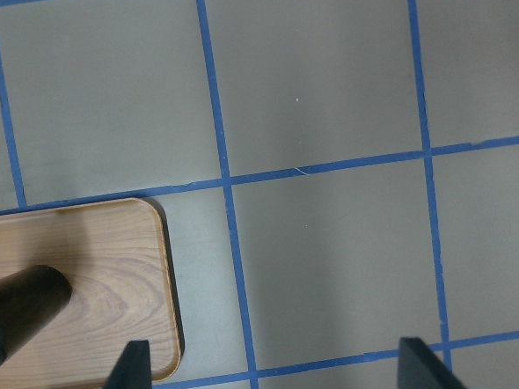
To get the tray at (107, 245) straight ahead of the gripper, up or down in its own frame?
down
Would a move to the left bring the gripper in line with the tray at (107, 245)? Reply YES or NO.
YES
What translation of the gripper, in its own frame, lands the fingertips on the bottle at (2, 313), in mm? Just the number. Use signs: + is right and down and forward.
[-216, 57, 178]
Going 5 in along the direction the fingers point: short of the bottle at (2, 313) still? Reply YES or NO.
YES
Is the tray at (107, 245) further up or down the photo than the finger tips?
up
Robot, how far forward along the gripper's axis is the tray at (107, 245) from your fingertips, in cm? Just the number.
32.3
